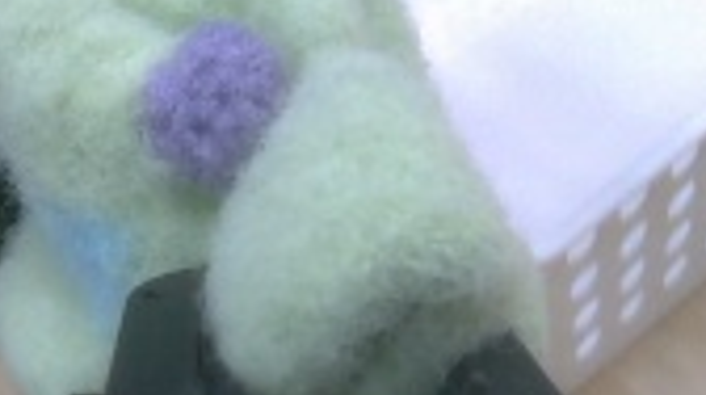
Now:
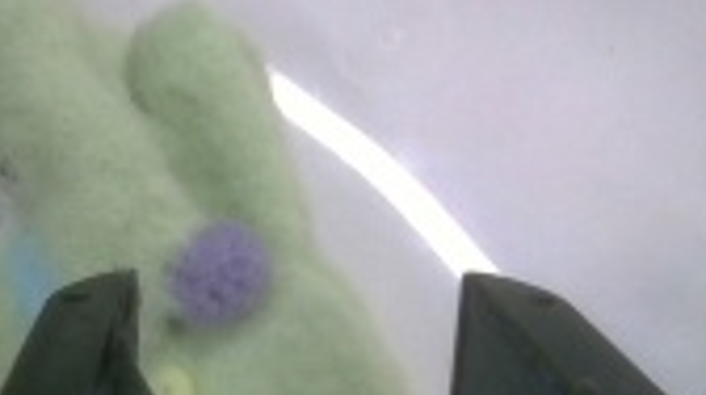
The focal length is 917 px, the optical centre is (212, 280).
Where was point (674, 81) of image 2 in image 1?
out of view
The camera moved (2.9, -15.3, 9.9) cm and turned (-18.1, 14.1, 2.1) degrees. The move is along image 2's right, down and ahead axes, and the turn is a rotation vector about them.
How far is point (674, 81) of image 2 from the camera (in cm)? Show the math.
Same point in image 1: out of view, so can't triangulate
Depth by eye ≈ 18.2 cm
